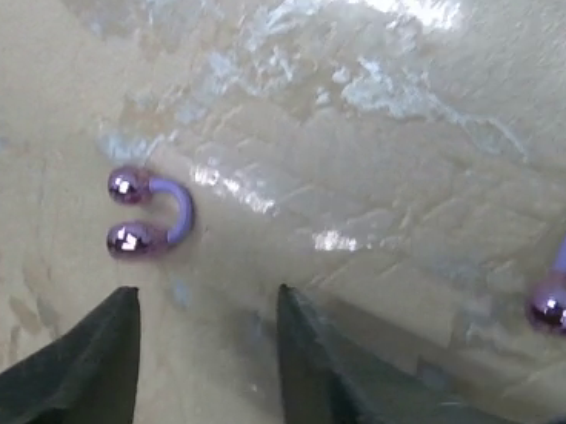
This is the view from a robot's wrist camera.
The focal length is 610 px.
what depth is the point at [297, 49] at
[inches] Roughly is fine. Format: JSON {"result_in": 6}
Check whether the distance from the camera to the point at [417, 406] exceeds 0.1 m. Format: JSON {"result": false}
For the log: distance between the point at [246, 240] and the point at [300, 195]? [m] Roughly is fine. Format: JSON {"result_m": 0.02}
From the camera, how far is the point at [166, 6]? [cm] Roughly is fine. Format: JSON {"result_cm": 18}
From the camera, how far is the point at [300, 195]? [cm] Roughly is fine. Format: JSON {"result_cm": 16}
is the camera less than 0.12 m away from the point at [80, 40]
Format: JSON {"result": false}
